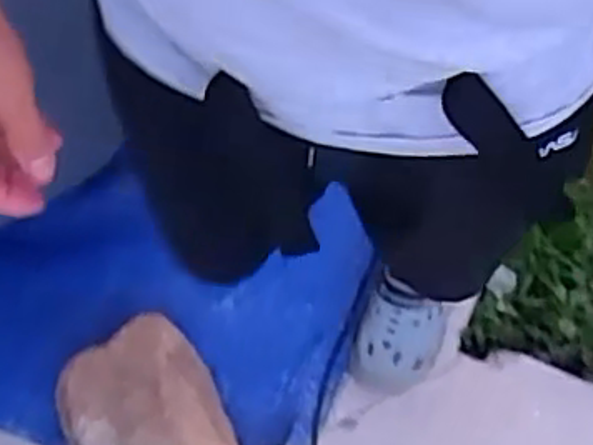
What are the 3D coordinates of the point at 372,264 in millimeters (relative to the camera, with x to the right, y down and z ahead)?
(107, 57, 1364)

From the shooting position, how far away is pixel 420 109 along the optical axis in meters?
0.542

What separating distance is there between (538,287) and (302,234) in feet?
2.100

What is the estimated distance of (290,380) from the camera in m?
1.310

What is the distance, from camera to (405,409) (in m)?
1.304

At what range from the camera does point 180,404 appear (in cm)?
123.2

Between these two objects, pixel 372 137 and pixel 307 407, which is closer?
pixel 372 137

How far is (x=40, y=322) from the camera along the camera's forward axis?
1.367 m

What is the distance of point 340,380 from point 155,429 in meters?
0.245

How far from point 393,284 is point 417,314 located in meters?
0.057

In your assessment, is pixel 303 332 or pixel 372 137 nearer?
pixel 372 137

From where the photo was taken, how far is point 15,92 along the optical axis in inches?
21.57

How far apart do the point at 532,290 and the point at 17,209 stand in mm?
862

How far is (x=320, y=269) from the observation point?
1366 millimetres

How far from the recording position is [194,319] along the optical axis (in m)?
1.341

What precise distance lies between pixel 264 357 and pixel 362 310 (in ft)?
0.476

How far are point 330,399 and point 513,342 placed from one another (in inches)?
10.28

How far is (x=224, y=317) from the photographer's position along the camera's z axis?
1344mm

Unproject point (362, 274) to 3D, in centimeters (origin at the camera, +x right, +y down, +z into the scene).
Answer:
(9.3, 7.1, 136.3)

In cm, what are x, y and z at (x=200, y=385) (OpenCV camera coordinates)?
(-11.9, 20.6, 128.9)
